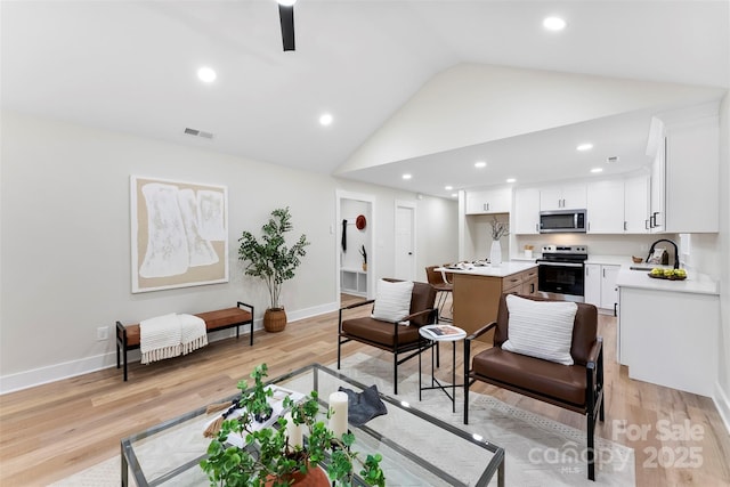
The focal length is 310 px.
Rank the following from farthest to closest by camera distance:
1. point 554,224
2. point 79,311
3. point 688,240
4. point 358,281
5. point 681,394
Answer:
point 358,281
point 554,224
point 688,240
point 79,311
point 681,394

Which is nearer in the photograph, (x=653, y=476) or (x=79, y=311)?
(x=653, y=476)

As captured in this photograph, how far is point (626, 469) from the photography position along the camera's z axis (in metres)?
1.75

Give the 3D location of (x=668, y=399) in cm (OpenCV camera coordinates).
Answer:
(245, 126, 249)

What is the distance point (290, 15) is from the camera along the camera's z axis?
1870mm

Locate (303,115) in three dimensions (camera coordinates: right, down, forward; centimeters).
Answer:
(-76, -159, 385)

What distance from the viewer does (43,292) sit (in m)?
2.83

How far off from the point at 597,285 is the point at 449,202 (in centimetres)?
401

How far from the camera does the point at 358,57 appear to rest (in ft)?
10.8

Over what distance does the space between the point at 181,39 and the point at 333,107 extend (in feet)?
5.61

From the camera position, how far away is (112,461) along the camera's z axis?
187cm

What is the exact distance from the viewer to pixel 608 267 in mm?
4977

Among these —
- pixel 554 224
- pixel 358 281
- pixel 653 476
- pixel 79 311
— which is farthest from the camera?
pixel 358 281

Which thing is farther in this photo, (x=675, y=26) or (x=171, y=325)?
(x=171, y=325)

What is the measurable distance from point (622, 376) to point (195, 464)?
3506mm

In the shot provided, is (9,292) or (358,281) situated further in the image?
(358,281)

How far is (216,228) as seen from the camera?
390cm

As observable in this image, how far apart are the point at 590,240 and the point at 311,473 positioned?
630 centimetres

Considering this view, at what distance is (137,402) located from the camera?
253cm

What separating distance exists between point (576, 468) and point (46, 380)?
429 cm

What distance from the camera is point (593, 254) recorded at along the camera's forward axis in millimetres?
5582

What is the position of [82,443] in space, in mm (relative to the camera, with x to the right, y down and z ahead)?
(-1874, 1325, 2047)

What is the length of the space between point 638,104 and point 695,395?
2434 millimetres
